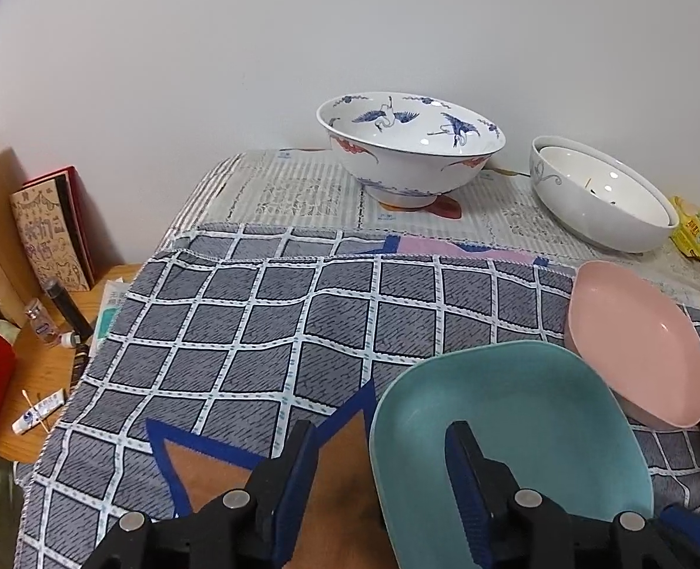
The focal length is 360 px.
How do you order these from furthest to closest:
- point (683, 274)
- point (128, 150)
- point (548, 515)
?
1. point (128, 150)
2. point (683, 274)
3. point (548, 515)

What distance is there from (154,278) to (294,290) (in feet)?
0.389

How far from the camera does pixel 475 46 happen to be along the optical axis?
1.126 ft

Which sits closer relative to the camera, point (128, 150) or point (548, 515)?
point (548, 515)

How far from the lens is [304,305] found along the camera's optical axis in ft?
0.742

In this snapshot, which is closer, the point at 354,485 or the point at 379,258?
the point at 354,485

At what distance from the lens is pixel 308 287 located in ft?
0.804

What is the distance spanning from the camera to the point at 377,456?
0.472 feet

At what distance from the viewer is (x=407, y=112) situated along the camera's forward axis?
38.9 cm

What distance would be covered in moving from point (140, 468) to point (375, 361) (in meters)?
0.145

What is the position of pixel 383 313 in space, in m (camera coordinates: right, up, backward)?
(0.021, -0.018, -0.224)

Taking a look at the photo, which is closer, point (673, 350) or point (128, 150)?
point (673, 350)

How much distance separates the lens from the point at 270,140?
0.437m

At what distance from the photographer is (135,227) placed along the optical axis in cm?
52.1

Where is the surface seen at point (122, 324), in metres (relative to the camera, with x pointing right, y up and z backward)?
(-0.167, -0.022, -0.226)

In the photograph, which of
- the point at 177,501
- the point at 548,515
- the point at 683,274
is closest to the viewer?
the point at 548,515

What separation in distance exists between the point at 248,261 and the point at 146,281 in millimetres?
86

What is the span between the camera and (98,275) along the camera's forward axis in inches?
21.39

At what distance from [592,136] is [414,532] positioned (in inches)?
20.25

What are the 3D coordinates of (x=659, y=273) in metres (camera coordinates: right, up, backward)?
(0.352, 0.029, -0.305)

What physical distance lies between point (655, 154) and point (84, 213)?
92.0cm

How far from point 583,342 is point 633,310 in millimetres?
84

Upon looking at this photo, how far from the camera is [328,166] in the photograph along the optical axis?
0.407m
